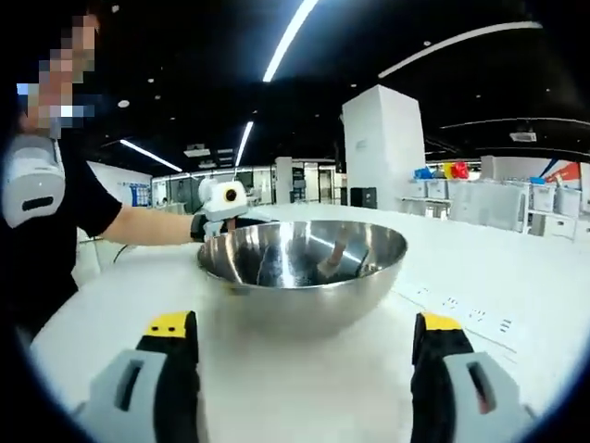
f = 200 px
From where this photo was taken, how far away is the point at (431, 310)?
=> The point at (431, 310) sits about 16.8 centimeters away.
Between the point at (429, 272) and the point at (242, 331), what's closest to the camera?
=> The point at (242, 331) is closer to the camera.
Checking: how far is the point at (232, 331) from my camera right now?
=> The point at (232, 331) sits about 17.8 centimeters away.
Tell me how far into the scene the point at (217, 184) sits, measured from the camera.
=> About 31.5 centimeters.
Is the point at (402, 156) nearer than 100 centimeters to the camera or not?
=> no
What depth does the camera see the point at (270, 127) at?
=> Roughly 459.6 centimeters.
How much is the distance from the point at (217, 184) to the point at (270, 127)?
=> I get 491.1 centimeters.
